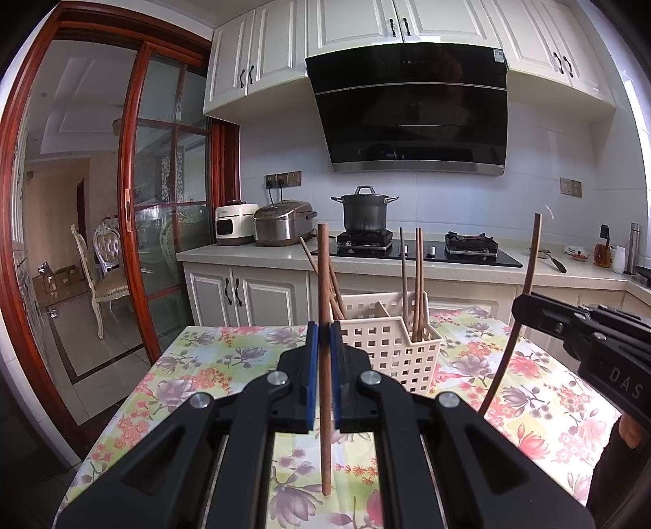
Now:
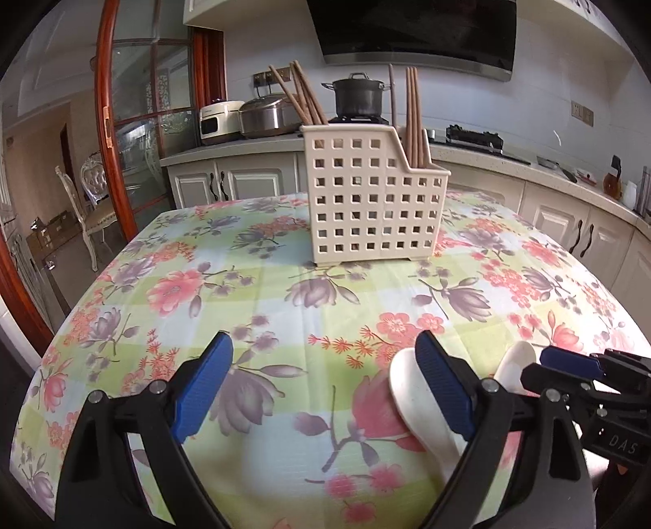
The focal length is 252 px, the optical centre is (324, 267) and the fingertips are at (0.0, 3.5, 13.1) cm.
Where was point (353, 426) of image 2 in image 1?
[367, 519]
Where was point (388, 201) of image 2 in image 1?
[394, 366]
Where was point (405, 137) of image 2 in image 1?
[410, 301]
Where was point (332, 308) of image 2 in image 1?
[351, 444]
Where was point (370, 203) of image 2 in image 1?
[380, 368]
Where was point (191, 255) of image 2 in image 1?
[228, 387]
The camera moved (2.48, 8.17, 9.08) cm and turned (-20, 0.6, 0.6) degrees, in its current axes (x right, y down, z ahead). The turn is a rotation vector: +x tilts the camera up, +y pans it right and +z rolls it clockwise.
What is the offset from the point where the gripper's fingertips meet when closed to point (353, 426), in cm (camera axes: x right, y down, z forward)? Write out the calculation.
Same point in image 1: (367, 519)
Lens distortion: too large to triangulate
Depth ≈ 13.3 cm
Right of the camera ≈ 1.8 cm
Down from the camera ≈ 9.9 cm
From the fingertips = (right, down, depth) − fingertips = (1.8, 9.9, 13.3) − (0.0, 3.5, 13.1) = (1.8, 6.4, 0.2) cm
Between the fingers? no
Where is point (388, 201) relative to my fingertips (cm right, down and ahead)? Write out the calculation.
Same point in image 1: (394, 366)
Lens distortion: too large to triangulate
Depth ≈ 23.8 cm
Right of the camera ≈ 6.4 cm
Down from the camera ≈ -6.6 cm
From the fingertips = (right, down, depth) − fingertips = (6.4, -6.6, 23.8) − (0.0, 3.5, 13.1) = (6.4, -10.1, 10.7) cm
Between the fingers? no
